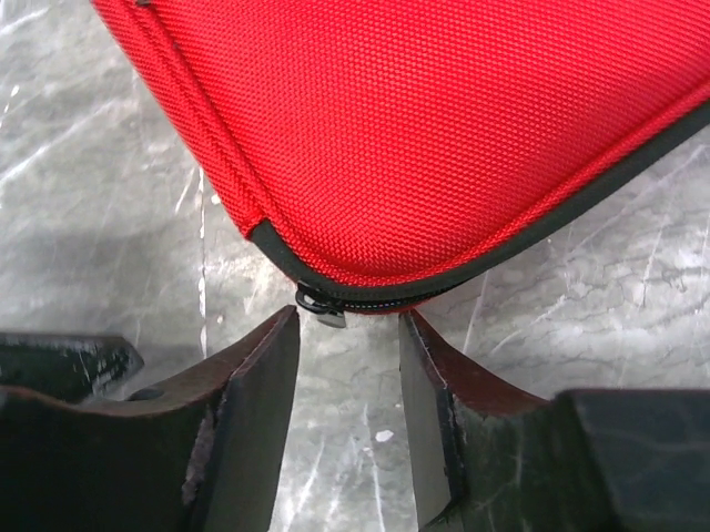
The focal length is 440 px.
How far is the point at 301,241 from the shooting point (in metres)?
0.127

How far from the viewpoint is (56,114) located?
22.9 centimetres

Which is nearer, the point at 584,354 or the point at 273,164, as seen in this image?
the point at 273,164

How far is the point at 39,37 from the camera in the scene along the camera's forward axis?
0.769 feet

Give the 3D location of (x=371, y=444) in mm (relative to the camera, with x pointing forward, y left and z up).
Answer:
(204, -3, -85)

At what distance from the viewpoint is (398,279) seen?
0.131m

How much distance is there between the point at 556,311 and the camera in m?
0.209

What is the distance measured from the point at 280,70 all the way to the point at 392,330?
12.8 cm

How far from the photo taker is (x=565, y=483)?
3.4 cm

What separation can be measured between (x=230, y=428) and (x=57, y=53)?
0.256 meters

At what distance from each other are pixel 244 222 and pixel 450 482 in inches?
3.87

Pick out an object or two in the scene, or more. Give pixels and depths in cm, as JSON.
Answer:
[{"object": "medicine kit", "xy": [423, 133], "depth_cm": 12.4}]

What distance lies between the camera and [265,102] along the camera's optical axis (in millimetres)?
128

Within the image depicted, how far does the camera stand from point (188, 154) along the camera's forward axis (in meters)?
0.224

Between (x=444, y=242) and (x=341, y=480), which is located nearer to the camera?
(x=444, y=242)

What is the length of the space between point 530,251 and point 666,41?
0.105m

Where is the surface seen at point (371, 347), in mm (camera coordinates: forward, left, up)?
(210, -3, -40)

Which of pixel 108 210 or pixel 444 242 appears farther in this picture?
pixel 108 210
